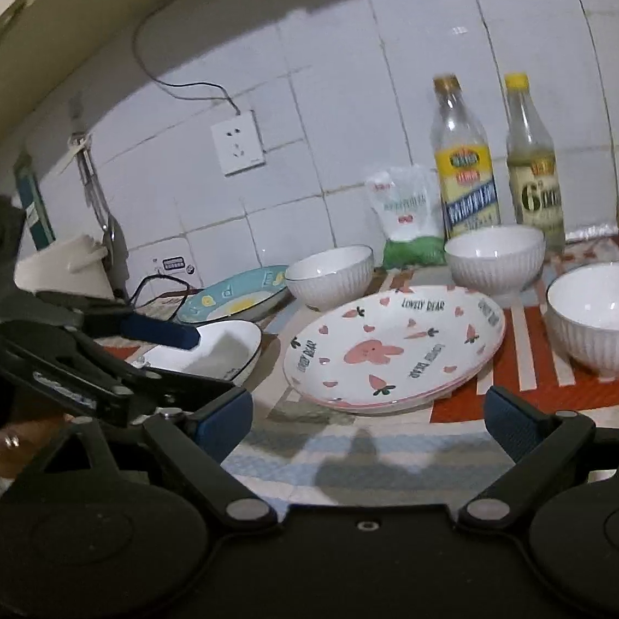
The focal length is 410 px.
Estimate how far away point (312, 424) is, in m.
0.317
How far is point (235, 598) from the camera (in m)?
0.039
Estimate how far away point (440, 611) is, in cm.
3.8
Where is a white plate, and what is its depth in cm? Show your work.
Position in the image: (387, 352)
Opposite edges: (292, 384), (503, 314)
Apparent span = √((503 − 292)² + (384 − 314)²) = 222 px
True span ≈ 19.0 cm
Depth = focal length × true span / apparent span = 410 × 19.0 / 222 = 35.1 cm
